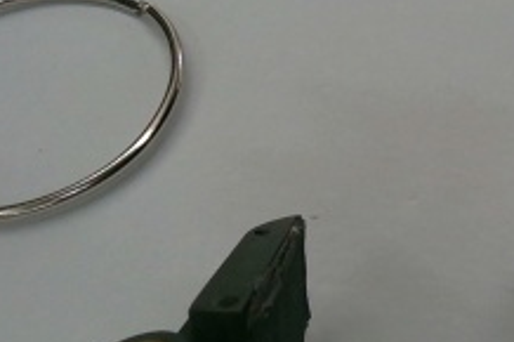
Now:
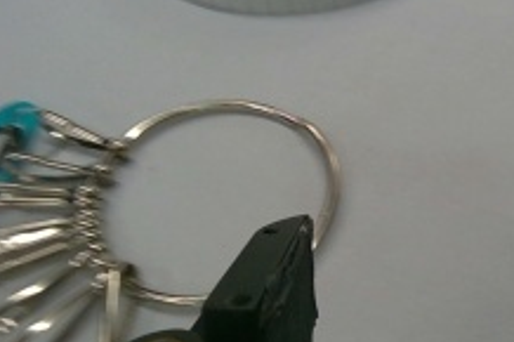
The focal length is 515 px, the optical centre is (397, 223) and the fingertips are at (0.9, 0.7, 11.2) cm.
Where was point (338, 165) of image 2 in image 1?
[185, 52]
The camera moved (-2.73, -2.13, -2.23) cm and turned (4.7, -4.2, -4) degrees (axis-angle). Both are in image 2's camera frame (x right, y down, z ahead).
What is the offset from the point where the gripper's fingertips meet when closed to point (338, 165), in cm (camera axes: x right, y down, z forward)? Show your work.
Match in image 1: (185, 52)
Lens distortion: small
Without the rotation = (185, 52) rotated by (-4.7, 4.2, 4) degrees = (243, 89)
Disparity in x = 243 - 338 = -95 px
Pixels from centre = 243 - 397 = -154 px
Depth = (focal length · move right - pixels from centre · move ahead) / disparity = (515 · (-2.73) - (-154) · (-2.23)) / (-95) = (-1405.95 - 343.42) / (-95) = -1749.37 / (-95) = 18.4 cm
Right of the camera = (x - centre x) · depth / focal length = (338 - 397) · 18.4 / 515 = -2.1 cm
Down from the camera = (y - centre y) · depth / focal length = (165 - 223) · 18.4 / 515 = -2.1 cm
From the fingertips = (right, down, depth) - fingertips = (-2.1, -2.1, 18.4) - (0.9, 0.7, 11.2) = (-3.0, -2.8, 7.2) cm
If I closed now, would that point be between the fingertips? no
